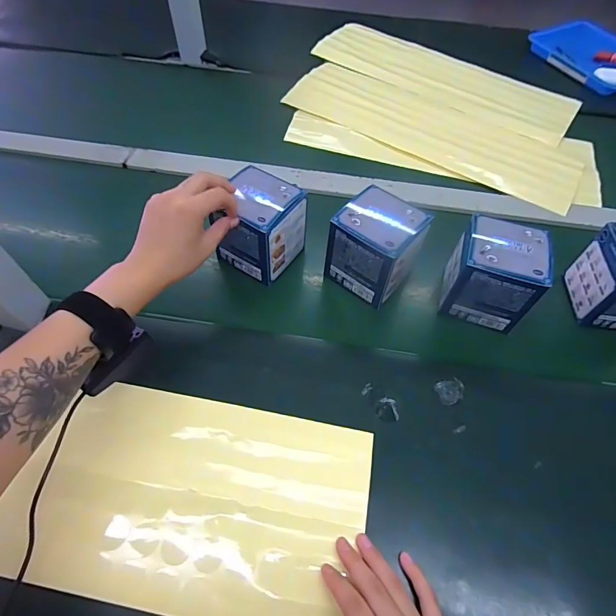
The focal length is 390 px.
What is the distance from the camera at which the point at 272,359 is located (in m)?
0.54

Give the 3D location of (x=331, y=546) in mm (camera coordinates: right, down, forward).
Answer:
(20, 197, 323)

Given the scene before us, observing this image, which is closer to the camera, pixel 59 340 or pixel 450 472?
pixel 59 340

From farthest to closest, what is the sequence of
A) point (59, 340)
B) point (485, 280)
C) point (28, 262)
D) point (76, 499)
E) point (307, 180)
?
point (307, 180) → point (28, 262) → point (485, 280) → point (76, 499) → point (59, 340)

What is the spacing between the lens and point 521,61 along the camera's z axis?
2.735 feet

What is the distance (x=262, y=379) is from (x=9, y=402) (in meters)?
0.32

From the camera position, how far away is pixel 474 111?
661 millimetres

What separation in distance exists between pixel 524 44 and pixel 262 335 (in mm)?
829

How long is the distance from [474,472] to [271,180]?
14.32 inches

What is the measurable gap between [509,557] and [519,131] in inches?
24.64

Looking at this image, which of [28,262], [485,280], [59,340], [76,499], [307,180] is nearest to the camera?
[59,340]

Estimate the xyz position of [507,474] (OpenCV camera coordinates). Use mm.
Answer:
(185, 154, 362)

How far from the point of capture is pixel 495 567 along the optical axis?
0.32 meters

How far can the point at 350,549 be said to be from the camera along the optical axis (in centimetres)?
31.6

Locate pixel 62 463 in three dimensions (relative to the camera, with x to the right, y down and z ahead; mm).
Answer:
(-208, 131, 330)

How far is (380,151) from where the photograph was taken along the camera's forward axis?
615 millimetres

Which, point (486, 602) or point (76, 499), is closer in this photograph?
point (486, 602)

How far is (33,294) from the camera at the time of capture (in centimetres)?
41.8

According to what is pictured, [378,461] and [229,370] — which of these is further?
[229,370]

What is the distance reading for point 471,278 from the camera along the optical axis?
1.310 feet

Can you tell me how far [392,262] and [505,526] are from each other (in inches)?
10.06

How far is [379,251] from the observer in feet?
1.30

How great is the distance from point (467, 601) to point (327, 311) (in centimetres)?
35.4
